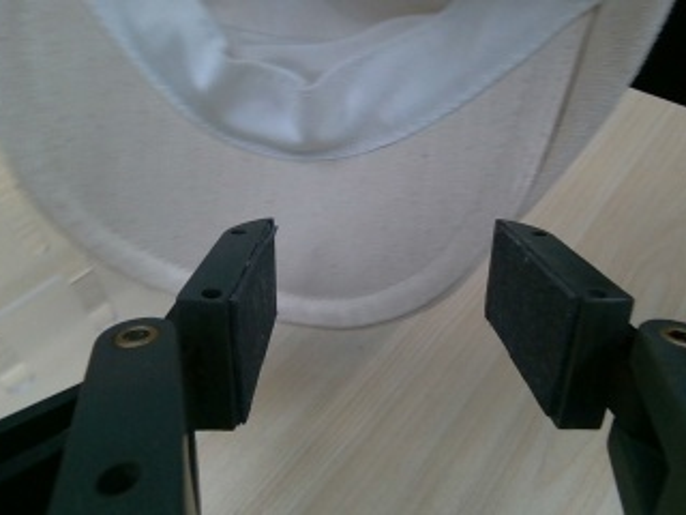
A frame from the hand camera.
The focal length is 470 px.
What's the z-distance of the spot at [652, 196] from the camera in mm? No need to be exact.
309 millimetres.
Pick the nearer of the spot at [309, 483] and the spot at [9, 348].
The spot at [309, 483].
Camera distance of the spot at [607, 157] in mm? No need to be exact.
335 millimetres.
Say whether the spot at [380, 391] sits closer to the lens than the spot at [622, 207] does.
Yes.
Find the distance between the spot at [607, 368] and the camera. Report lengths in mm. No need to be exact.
78 millimetres.
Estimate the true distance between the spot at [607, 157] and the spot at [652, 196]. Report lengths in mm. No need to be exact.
44 millimetres.
